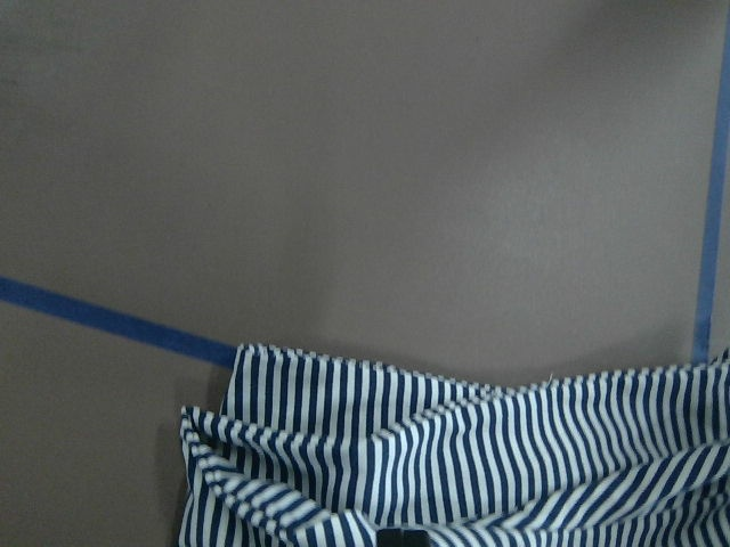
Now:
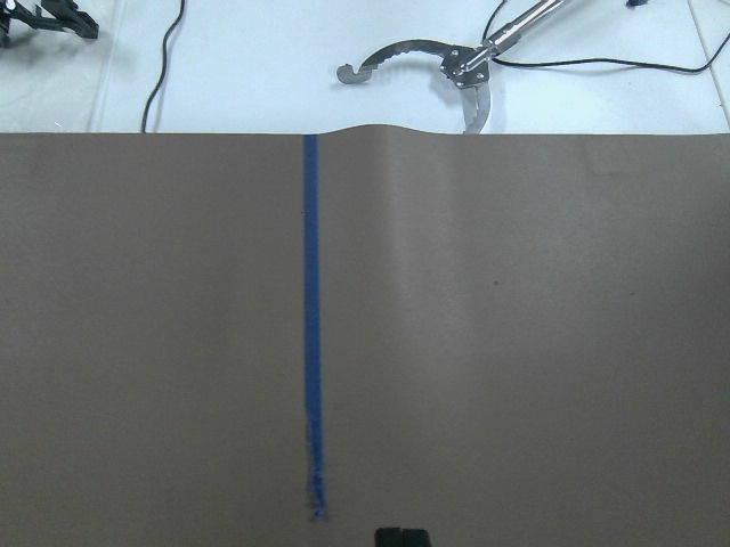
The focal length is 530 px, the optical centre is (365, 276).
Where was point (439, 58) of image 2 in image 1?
out of view
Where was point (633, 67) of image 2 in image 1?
out of view
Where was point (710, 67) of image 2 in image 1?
out of view
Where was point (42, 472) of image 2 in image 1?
out of view
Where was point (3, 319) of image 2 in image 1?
out of view
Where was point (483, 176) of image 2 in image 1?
out of view
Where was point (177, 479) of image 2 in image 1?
out of view
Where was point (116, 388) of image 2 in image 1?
out of view
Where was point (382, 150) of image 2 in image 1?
out of view
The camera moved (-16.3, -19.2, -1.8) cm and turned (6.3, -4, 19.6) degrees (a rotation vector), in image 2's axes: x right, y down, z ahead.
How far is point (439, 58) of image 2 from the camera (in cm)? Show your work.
In image 1: out of view, so can't triangulate
Estimated depth ≈ 54.3 cm
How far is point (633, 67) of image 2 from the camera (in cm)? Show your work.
In image 1: out of view, so can't triangulate
Estimated depth ≈ 55.2 cm
